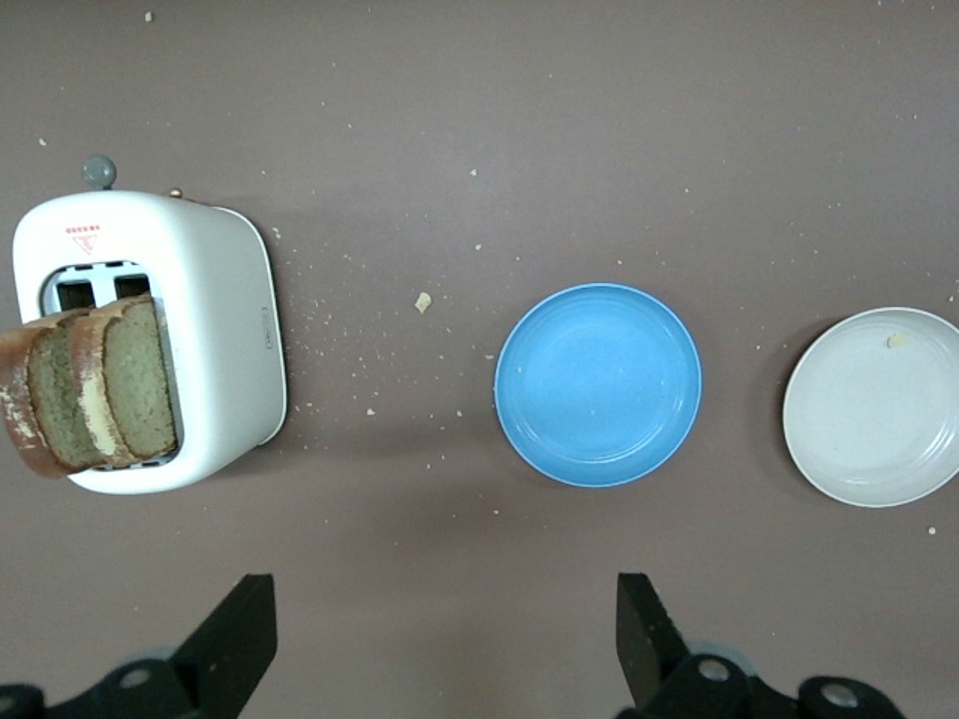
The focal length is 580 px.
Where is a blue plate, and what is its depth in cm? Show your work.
Position in the image: (598, 384)
Edges: (495, 385), (702, 385)
Size in pixels = 702 − 495 = 207 px
Actual size ≈ 19.9 cm
Depth = focal length × actual size / size in pixels = 580 × 19.9 / 207 = 55.8 cm
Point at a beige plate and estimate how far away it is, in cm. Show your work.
Position in the image: (872, 409)
Edges: (870, 310), (870, 507)
Size in pixels = 507 − 310 = 197 px
Actual size ≈ 19.6 cm
Depth = focal length × actual size / size in pixels = 580 × 19.6 / 197 = 57.7 cm
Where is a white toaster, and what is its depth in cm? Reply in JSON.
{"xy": [227, 321], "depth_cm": 45.2}
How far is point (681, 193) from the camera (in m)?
0.555
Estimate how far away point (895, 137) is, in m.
0.548
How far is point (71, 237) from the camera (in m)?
0.401
